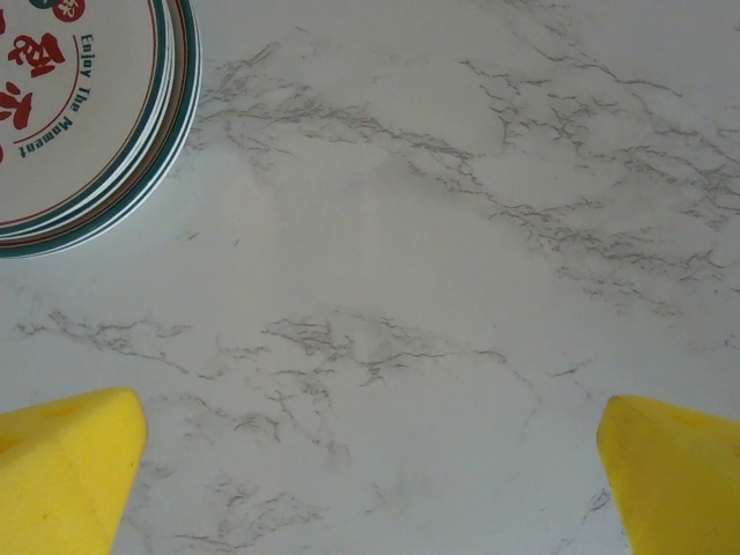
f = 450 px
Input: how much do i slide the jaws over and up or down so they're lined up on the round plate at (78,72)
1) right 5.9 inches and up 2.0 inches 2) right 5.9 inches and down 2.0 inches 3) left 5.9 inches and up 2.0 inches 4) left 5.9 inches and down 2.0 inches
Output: 3
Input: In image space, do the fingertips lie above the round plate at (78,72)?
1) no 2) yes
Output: 1
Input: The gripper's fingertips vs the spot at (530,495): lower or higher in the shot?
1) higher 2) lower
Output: 1
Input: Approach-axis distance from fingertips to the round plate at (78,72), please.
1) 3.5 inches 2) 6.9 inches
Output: 2
